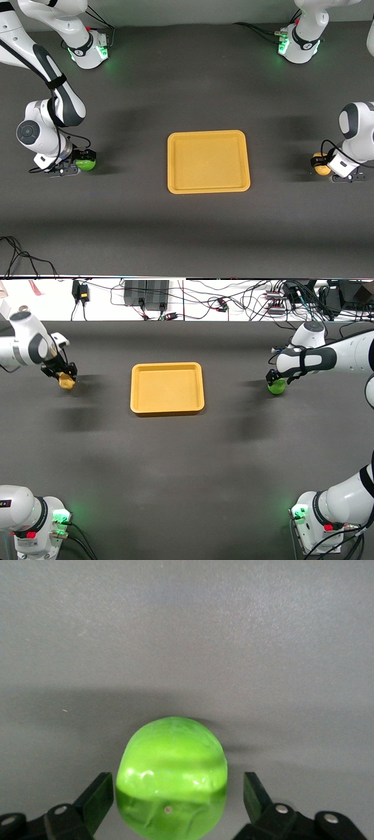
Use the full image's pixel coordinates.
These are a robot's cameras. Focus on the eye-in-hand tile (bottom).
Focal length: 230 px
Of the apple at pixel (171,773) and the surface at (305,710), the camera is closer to the apple at pixel (171,773).
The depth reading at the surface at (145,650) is 17.4 centimetres.
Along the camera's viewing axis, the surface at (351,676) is 17.7 centimetres out.
